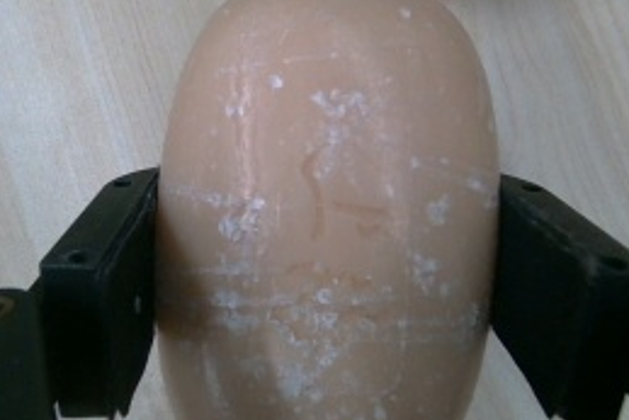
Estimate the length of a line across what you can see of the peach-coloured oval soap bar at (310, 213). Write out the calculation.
Physical size ≈ 5.2 cm
Opposite edges: (159, 213), (496, 213)
Size in pixels = 496 − 159 = 337 px
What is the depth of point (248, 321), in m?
0.073
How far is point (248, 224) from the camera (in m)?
0.073
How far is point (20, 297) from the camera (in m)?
0.065
